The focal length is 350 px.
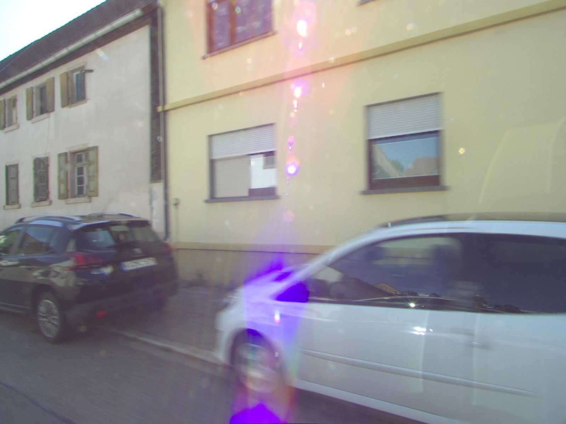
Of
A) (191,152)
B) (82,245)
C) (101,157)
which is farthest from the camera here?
(101,157)

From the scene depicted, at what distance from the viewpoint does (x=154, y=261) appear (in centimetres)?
484

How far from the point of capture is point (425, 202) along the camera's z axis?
5332mm

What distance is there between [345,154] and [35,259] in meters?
4.74

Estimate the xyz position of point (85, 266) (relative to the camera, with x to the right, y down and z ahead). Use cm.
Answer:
(-236, 63, 412)

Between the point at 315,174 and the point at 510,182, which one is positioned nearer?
the point at 510,182

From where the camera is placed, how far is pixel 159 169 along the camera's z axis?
354 inches

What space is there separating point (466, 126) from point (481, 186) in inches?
33.8

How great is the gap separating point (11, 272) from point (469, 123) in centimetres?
675

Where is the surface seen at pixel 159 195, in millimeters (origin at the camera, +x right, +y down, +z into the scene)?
(-3081, -384, 8606)

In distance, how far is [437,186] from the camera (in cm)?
536

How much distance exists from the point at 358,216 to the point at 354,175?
66cm

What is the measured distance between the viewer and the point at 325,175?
20.3 feet

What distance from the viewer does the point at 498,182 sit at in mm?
4842

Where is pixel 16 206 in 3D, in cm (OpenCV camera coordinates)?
(-967, -19, 1255)

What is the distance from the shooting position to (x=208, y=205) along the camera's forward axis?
7.66 m

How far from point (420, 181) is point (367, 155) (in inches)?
36.4

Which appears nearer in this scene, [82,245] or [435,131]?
[82,245]

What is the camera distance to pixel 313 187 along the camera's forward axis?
6.31 meters

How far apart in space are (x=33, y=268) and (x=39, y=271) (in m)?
0.11

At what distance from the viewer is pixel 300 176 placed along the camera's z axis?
6.46 m

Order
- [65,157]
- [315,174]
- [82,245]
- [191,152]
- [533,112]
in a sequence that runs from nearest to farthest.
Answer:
[82,245] → [533,112] → [315,174] → [191,152] → [65,157]

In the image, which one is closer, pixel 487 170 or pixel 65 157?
pixel 487 170
